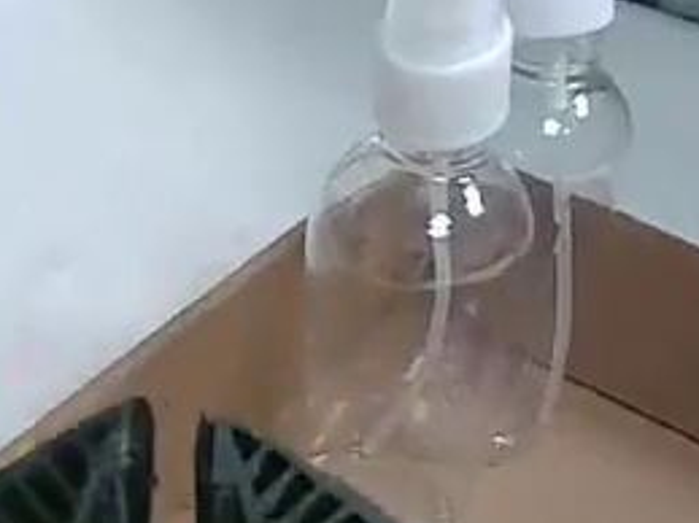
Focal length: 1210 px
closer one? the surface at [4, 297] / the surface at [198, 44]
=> the surface at [4, 297]
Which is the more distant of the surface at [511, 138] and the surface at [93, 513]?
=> the surface at [511, 138]
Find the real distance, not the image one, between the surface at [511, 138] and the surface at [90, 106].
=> roughly 8.1 in
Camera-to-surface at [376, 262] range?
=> roughly 9.4 in
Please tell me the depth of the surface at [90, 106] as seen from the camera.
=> roughly 16.2 in
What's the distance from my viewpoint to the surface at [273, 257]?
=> roughly 10.6 in
